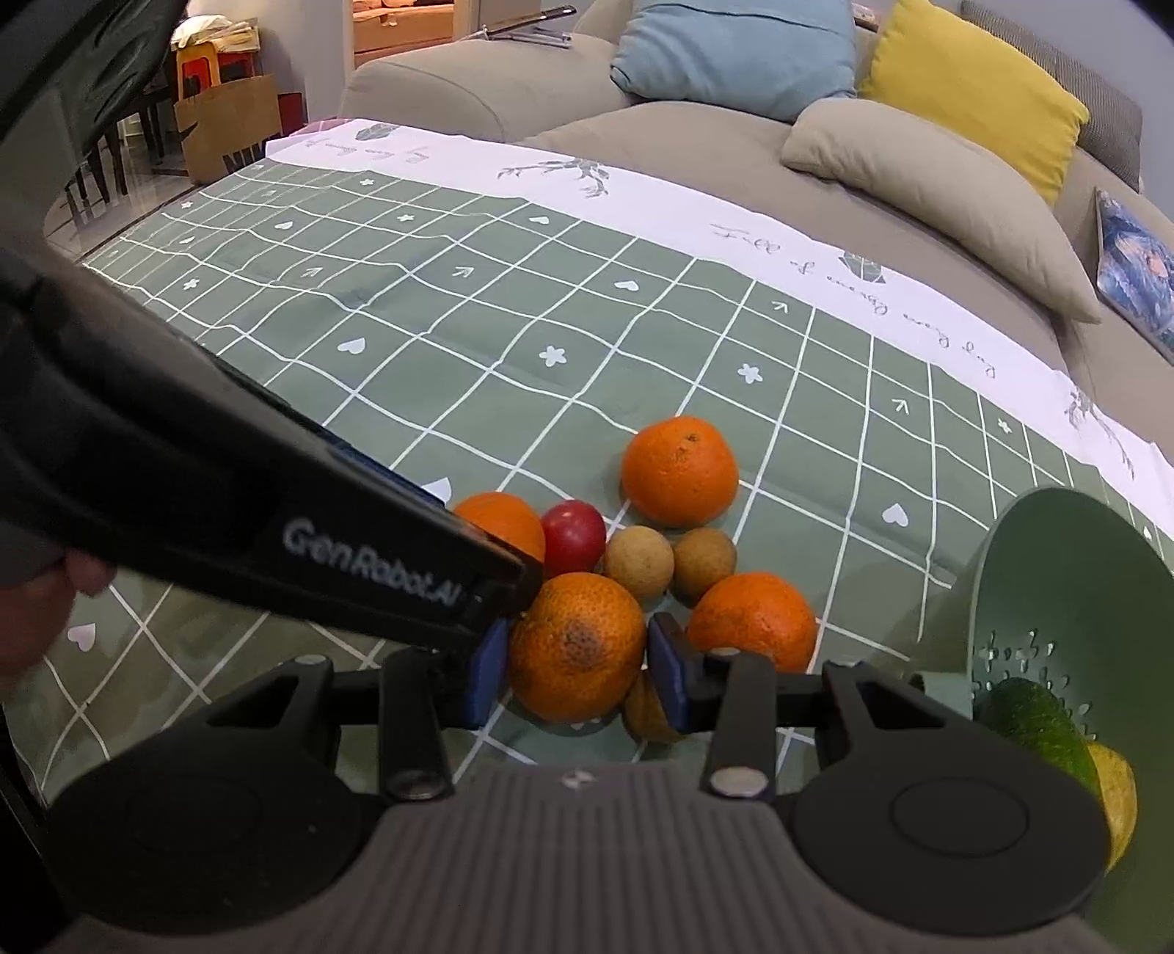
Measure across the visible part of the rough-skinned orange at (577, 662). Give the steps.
Physical span: about 3.9 cm
Edge pixels: (577, 572), (577, 722)
Span in the image = 722 - 572 = 150 px
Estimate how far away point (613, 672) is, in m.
0.13
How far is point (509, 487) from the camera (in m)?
0.23
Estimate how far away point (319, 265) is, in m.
0.33
